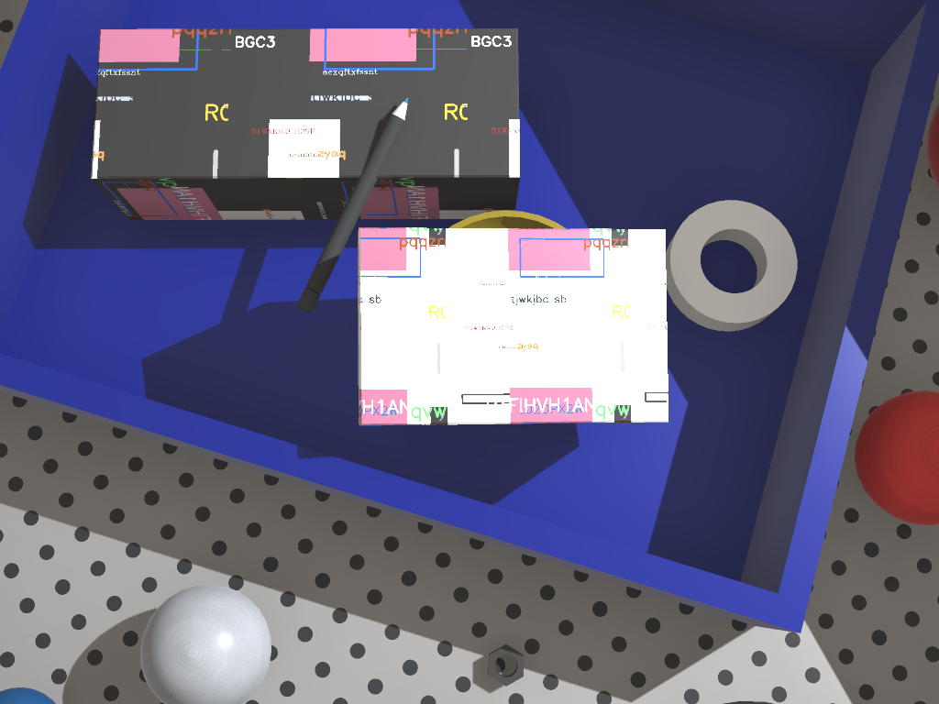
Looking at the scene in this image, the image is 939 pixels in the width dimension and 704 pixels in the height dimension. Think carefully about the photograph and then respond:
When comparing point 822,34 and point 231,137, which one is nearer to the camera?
point 231,137

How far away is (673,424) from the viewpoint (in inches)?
22.32

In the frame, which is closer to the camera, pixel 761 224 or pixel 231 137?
pixel 231 137

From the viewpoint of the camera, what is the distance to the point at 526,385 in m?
0.473

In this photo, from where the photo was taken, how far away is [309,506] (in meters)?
0.561

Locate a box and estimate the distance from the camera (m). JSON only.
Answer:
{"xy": [305, 122], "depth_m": 0.528}

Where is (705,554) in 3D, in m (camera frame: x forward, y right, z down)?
(0.555, 0.112, 0.096)

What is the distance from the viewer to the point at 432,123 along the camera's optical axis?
0.529 metres

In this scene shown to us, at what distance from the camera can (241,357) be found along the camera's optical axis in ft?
1.877

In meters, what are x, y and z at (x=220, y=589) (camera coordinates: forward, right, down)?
(0.518, -0.110, 0.105)

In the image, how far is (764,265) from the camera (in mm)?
568

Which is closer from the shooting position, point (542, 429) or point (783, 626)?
point (783, 626)

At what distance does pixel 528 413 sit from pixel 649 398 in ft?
0.164

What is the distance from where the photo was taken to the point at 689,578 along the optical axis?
482 mm

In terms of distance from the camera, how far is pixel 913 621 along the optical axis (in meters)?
0.553

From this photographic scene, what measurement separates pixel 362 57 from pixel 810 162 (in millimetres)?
231

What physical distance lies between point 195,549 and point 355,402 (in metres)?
0.102

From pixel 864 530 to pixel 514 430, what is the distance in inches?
6.82

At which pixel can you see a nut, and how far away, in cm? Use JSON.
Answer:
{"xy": [515, 674], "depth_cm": 53.9}
